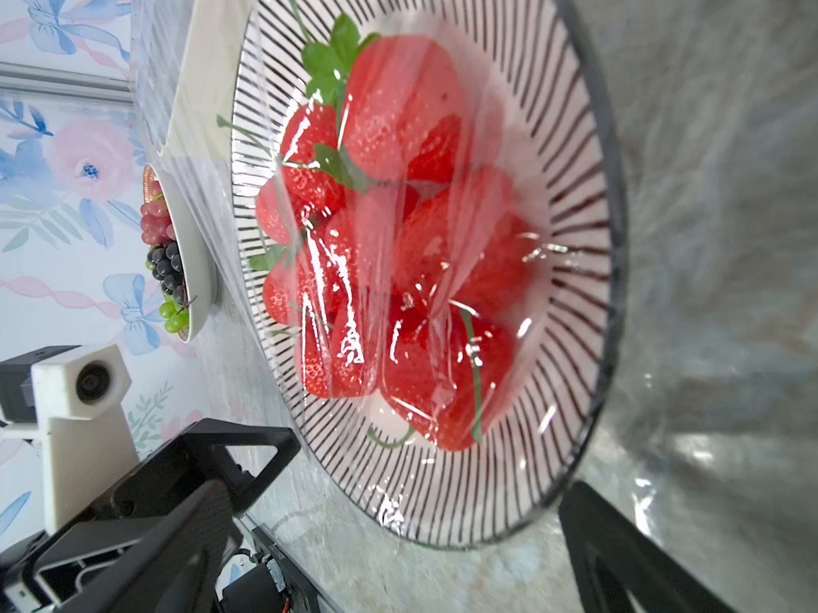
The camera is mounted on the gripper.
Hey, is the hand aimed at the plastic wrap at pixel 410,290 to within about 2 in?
yes

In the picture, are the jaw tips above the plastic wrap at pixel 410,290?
no

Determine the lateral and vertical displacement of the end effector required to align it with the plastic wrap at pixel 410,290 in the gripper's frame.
0.1 in to the right, 1.5 in up

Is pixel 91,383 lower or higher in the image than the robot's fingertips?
higher

